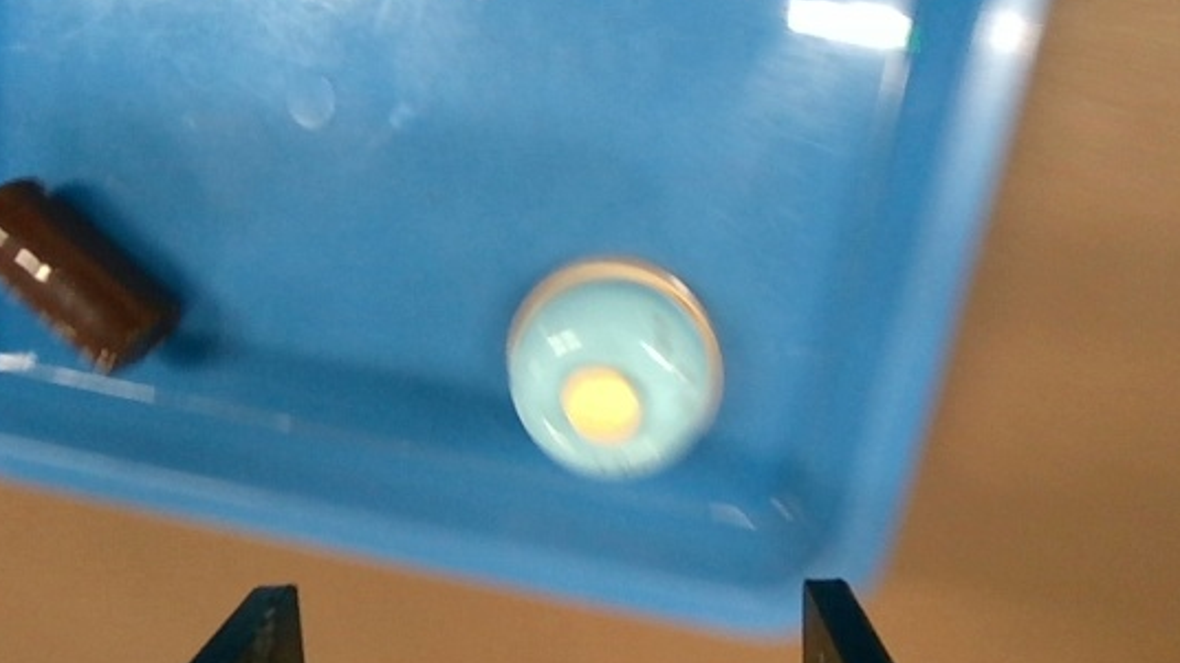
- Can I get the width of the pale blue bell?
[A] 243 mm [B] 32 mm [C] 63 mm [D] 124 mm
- C
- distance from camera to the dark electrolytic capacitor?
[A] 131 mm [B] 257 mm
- B
